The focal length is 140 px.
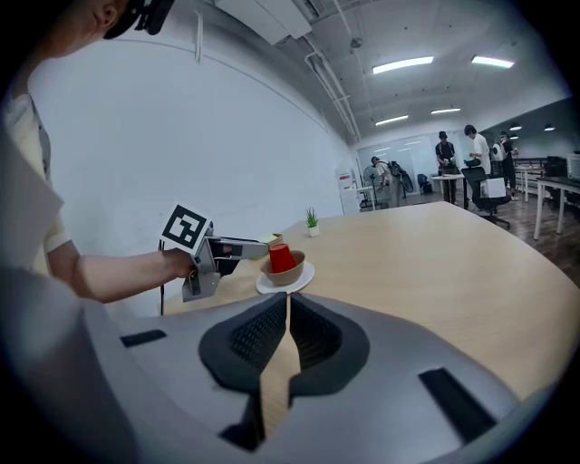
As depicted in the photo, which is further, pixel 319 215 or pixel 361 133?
pixel 361 133

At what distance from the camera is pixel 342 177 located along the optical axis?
2506 millimetres

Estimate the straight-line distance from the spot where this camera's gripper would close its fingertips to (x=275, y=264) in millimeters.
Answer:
212

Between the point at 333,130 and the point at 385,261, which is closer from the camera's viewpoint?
the point at 385,261

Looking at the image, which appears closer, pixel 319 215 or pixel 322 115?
pixel 319 215

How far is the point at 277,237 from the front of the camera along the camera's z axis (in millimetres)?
578

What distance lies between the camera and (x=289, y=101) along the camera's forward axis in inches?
54.55

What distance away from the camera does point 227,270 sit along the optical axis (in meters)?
0.27

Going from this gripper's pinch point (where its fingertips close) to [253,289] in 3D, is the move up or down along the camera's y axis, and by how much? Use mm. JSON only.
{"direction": "down", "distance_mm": 108}

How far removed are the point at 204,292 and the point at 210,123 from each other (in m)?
0.84

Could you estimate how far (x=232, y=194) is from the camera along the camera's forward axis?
0.68m

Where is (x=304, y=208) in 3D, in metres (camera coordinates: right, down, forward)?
(0.136, -0.179, 1.280)

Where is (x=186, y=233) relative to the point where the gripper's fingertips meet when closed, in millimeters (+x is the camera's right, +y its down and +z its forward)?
(-145, -45, 66)

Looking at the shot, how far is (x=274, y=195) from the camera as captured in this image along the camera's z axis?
3.128 feet

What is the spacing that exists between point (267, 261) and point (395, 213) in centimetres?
67.3

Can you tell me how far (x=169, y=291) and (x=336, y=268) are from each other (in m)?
0.58

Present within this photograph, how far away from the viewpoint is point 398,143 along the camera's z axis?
381.1 centimetres

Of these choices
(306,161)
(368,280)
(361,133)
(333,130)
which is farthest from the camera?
(361,133)

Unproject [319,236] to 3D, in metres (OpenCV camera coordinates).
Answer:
(0.133, 0.041, 0.600)

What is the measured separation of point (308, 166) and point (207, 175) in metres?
1.22

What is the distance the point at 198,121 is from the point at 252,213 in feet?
1.94

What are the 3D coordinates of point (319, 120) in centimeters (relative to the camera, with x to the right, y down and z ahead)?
(59.7, -216.3, 229.4)

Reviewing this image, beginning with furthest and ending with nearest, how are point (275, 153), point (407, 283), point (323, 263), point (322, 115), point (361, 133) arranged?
1. point (361, 133)
2. point (322, 115)
3. point (275, 153)
4. point (323, 263)
5. point (407, 283)

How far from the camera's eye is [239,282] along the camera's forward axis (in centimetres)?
38.5

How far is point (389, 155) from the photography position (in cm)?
408.2

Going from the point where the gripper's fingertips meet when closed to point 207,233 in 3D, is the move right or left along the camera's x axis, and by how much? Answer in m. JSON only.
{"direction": "left", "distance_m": 0.125}

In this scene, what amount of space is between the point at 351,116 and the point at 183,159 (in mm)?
4404
